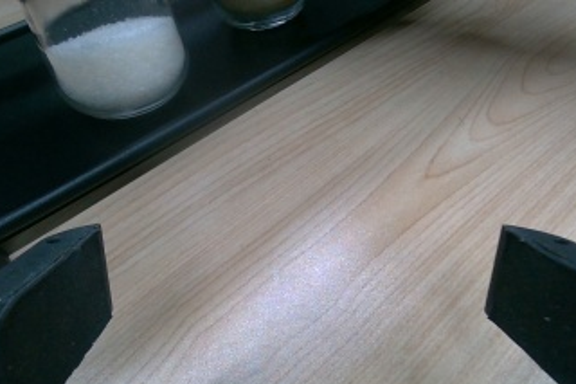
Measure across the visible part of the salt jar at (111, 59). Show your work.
Physical size ≈ 6.1 cm
Edge pixels: (47, 59), (186, 59)
Apparent size = 186 - 47 = 139 px
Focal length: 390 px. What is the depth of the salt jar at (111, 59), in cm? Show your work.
Depth = focal length · physical size / apparent size = 390 · 6.1 / 139 = 17.1 cm
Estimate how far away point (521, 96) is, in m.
0.178
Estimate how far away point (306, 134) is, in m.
0.182
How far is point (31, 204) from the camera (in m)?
0.153
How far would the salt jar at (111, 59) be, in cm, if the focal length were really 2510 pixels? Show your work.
Depth = focal length · physical size / apparent size = 2510 · 6.1 / 139 = 110.2 cm
